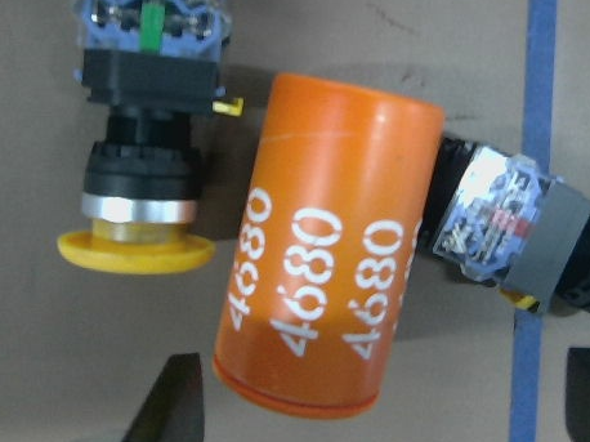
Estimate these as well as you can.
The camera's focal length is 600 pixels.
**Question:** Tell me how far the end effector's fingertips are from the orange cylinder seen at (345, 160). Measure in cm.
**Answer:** roughly 6.2 cm

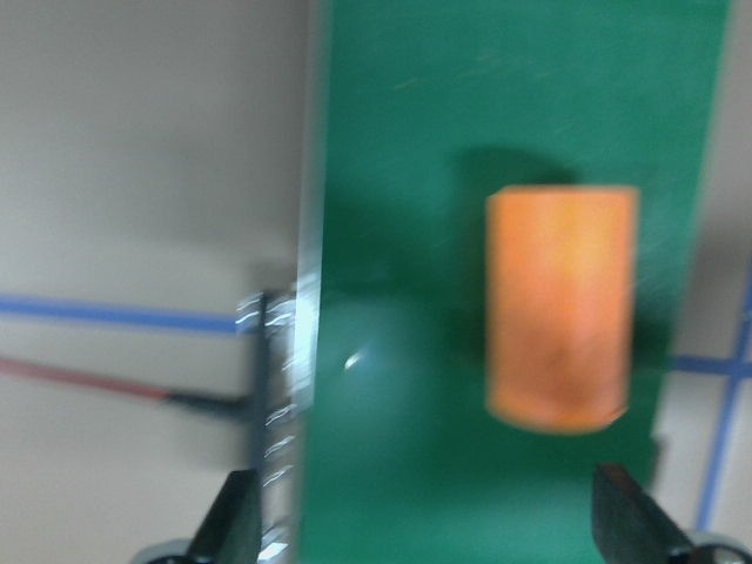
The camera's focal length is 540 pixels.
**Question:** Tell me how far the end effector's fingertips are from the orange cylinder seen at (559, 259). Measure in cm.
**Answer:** roughly 9.7 cm

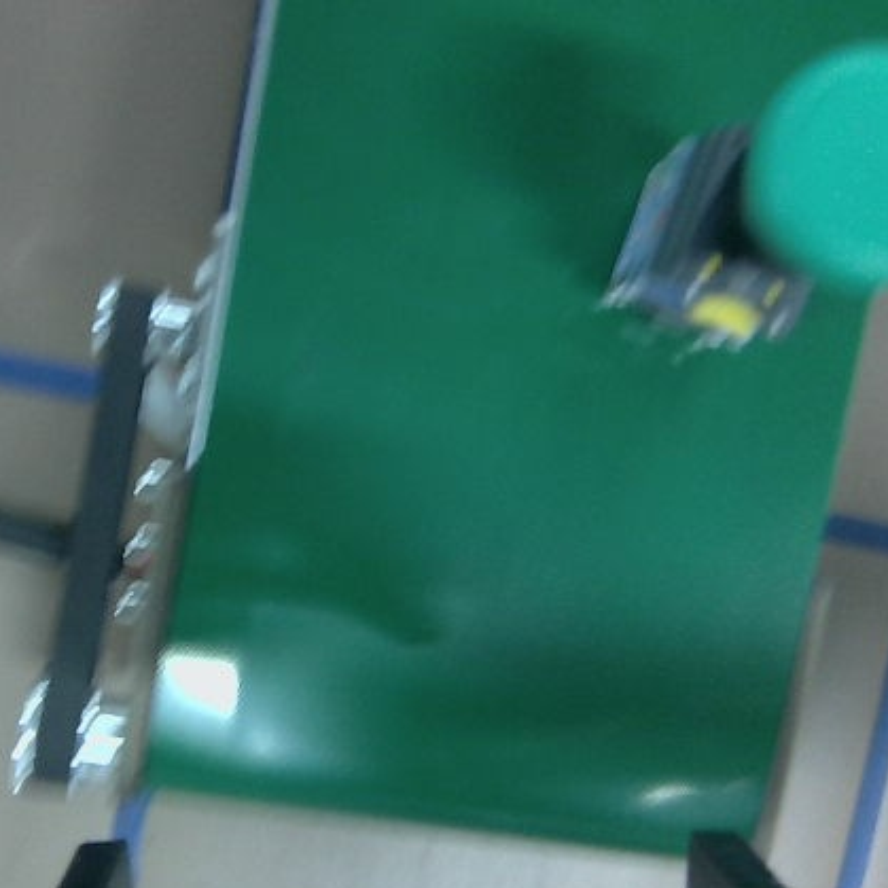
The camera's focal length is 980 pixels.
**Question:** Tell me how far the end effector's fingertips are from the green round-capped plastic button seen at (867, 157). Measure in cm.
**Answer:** roughly 14.6 cm

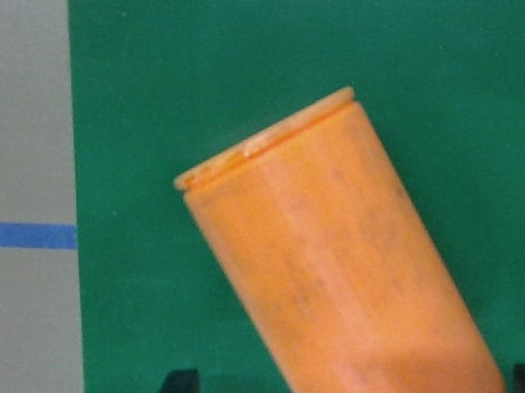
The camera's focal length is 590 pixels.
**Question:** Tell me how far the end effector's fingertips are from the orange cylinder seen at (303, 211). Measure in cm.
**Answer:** roughly 5.8 cm

